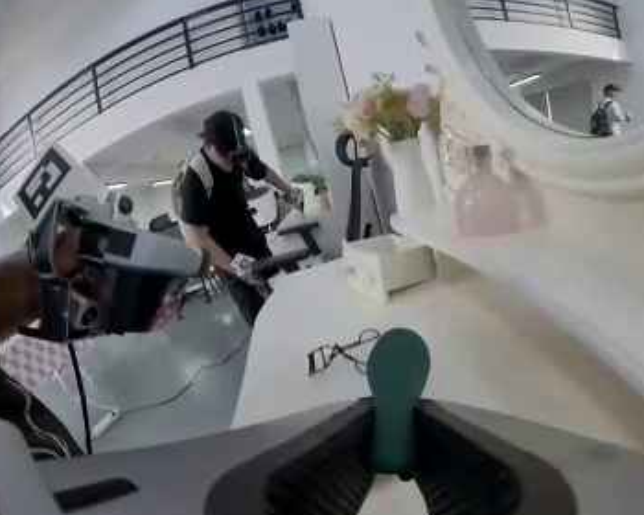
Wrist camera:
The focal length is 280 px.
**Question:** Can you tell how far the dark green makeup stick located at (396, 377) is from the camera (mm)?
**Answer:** 103 millimetres

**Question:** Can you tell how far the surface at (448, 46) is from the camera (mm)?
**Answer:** 327 millimetres

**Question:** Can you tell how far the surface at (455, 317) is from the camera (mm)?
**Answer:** 311 millimetres

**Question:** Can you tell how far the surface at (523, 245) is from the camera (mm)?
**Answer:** 233 millimetres

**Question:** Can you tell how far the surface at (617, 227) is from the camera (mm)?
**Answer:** 152 millimetres

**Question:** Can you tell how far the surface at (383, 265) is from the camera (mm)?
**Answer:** 392 millimetres

